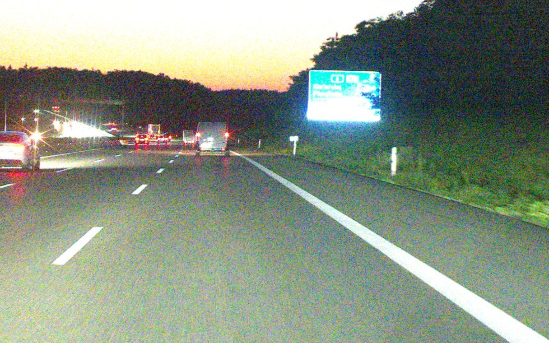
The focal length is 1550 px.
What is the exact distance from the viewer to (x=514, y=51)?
170 feet

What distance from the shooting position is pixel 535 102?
51.6 meters

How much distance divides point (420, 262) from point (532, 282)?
2275mm

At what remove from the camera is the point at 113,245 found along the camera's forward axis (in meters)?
19.1

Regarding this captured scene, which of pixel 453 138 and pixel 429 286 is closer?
pixel 429 286

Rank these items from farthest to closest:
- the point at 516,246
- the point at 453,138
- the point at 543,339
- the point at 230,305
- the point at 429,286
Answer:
the point at 453,138, the point at 516,246, the point at 429,286, the point at 230,305, the point at 543,339

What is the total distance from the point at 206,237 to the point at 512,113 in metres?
40.6

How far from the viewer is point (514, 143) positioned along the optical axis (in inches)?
2083

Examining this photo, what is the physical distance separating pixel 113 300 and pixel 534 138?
3878 centimetres

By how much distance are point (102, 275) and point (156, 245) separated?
3.86 metres

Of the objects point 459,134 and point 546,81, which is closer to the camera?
point 546,81

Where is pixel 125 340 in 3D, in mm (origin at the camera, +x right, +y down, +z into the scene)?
(-1050, 1177, 10880)

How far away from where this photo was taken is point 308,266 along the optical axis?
16.6 m

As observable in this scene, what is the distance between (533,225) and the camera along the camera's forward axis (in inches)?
961

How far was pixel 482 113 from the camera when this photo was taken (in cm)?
5873

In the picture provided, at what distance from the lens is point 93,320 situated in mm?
12088

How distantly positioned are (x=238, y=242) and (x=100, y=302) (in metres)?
6.94

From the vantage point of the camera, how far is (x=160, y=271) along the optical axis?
634 inches

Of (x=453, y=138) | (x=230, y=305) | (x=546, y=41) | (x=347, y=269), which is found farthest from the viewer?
(x=453, y=138)

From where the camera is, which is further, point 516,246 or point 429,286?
point 516,246

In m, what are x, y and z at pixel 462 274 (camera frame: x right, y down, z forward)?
(1.93, 1.05, 15.94)

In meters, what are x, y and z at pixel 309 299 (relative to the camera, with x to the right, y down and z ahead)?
(0.31, 1.10, 13.51)

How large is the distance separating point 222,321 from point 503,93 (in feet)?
154
